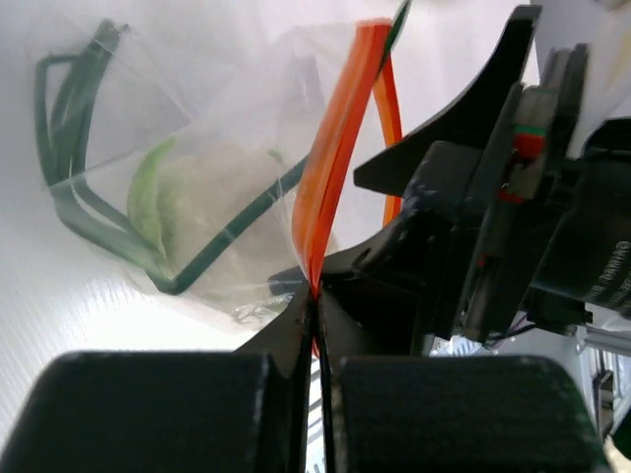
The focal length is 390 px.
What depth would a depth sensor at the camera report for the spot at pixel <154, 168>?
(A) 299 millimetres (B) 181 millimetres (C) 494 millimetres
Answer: A
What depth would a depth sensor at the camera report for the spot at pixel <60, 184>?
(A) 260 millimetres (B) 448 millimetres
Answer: A
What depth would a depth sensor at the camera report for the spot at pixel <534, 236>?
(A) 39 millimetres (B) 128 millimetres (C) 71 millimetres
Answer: B
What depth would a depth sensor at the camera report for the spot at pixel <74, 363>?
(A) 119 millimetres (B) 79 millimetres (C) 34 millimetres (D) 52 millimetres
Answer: C
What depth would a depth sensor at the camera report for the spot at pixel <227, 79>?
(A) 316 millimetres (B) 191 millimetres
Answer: A
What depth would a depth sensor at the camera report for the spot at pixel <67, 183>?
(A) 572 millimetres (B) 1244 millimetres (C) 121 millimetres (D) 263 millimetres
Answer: D
